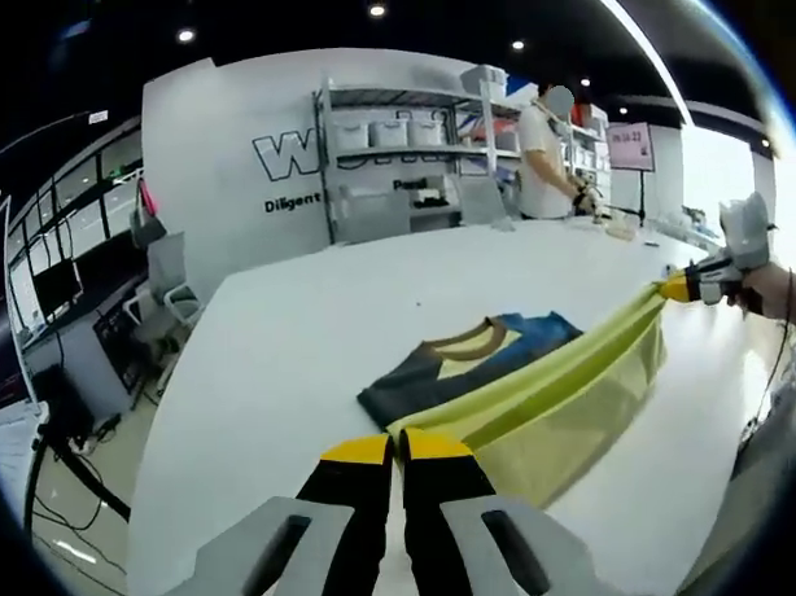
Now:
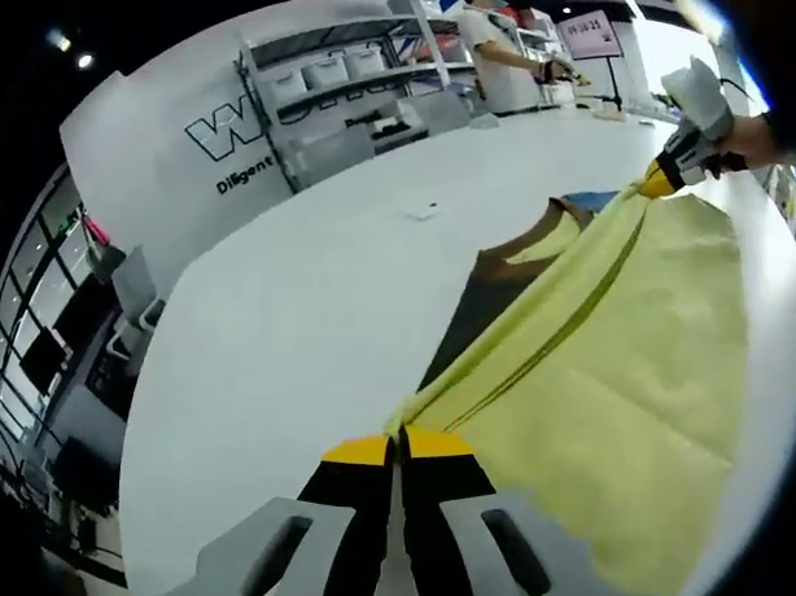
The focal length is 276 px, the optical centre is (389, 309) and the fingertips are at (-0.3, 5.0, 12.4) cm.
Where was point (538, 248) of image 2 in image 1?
[458, 345]
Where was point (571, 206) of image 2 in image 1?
[496, 324]
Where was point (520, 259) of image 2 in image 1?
[442, 350]
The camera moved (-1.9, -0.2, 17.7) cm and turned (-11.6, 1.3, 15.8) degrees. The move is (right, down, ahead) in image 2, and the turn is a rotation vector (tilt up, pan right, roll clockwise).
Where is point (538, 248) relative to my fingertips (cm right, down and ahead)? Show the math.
Same point in image 1: (458, 345)
Lens distortion: too large to triangulate
Depth by eye ≈ 19.1 cm
Right of the camera ≈ 11.8 cm
Down from the camera ≈ -4.8 cm
Offset = (right, down, depth) − fingertips = (11.8, -4.8, 19.1) − (-0.3, 5.0, 12.4) = (12.1, -9.8, 6.7) cm
Is that point where the fingertips would close? no
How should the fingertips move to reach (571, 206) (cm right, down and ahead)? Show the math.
Same point in image 1: (496, 324)
Lens distortion: too large to triangulate
Depth by eye ≈ 21.3 cm
Right of the camera ≈ 17.8 cm
Down from the camera ≈ -10.0 cm
Offset = (right, down, depth) − fingertips = (17.8, -10.0, 21.3) − (-0.3, 5.0, 12.4) = (18.1, -15.0, 8.9) cm
Is that point where the fingertips would close? no
